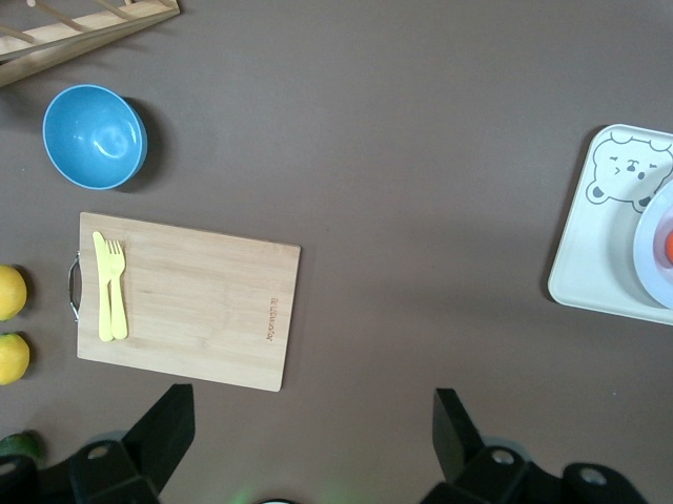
Question: Taking depth into account, what's the distance between pixel (543, 173) and pixel (575, 449)? No need to be exact.
Answer: about 18 inches

Question: Could you work out the distance between pixel (307, 57) and pixel (399, 279)? No need to be exact.
Answer: about 14 inches

Question: How far does pixel (575, 449) lie from the point of view of this shot? No need to be exact.
Answer: about 26 inches

